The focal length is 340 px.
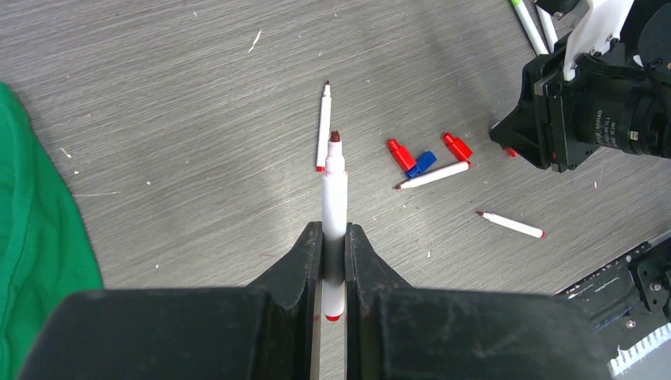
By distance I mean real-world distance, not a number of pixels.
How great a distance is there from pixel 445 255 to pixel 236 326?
35.6 centimetres

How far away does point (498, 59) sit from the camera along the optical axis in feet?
1.228

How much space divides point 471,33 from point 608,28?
0.147 metres

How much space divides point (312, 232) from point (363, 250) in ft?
0.085

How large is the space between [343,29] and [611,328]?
1.531 feet

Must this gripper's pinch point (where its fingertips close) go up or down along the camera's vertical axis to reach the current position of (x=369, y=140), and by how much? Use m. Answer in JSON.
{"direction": "up", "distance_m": 0.069}

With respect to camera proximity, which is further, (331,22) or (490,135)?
(490,135)

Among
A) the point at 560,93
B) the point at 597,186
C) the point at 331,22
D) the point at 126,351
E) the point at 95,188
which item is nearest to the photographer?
the point at 126,351

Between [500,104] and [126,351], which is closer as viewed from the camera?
[126,351]

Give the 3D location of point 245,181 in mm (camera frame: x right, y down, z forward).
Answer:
(-82, -10, 313)

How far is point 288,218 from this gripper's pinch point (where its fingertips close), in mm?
178

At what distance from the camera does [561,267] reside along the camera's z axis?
1.303ft

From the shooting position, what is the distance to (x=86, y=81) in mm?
282

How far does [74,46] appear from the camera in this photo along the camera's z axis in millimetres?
280

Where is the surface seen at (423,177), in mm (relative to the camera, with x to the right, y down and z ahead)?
(89, -15, 346)

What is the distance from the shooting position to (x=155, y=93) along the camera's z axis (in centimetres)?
29.5

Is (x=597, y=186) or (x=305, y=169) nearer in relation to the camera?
(x=305, y=169)

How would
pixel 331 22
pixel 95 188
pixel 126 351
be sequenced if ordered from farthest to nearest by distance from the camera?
pixel 331 22, pixel 95 188, pixel 126 351

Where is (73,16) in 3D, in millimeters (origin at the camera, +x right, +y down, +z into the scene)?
(-216, -145, 280)

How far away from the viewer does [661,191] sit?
432 millimetres

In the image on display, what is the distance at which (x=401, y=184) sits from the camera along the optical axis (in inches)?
13.68

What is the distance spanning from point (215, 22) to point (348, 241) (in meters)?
0.277

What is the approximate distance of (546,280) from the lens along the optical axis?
1.287 feet

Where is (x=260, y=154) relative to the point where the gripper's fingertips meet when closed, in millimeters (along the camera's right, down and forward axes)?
(-66, -52, 167)

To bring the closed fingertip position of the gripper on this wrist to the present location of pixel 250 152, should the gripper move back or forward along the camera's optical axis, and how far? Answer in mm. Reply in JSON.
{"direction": "forward", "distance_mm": 164}

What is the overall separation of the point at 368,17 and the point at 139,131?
0.240 meters

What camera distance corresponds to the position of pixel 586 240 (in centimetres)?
40.5
